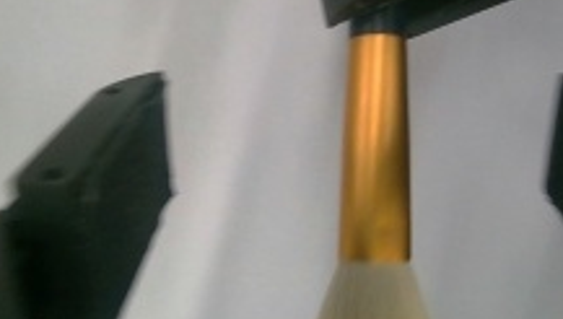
1. Let me know the depth of pixel [84, 123]. Give it in millimetres. Number only.
88
2. Estimate the camera's range to the brush located at [374, 143]. Give it in millimetres. Number only.
116
3. Tell me how far into the scene pixel [395, 307] sits, measured from the camera. Give it in millimetres. Number only.
113
4. So how far away from us is pixel [211, 268] in this picture? Give it in millimetres. Number only.
204
